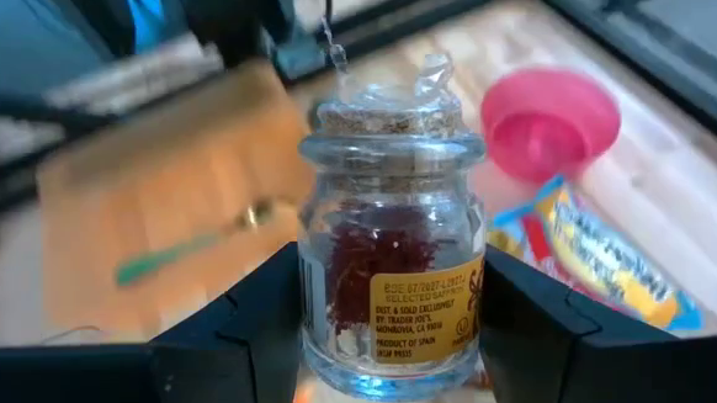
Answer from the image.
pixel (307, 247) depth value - 79 mm
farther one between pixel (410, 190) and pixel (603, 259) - pixel (603, 259)
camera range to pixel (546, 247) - 306 mm
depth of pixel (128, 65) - 575 mm
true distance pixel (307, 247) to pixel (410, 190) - 24 mm
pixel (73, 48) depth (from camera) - 1852 mm
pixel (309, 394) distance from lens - 316 mm
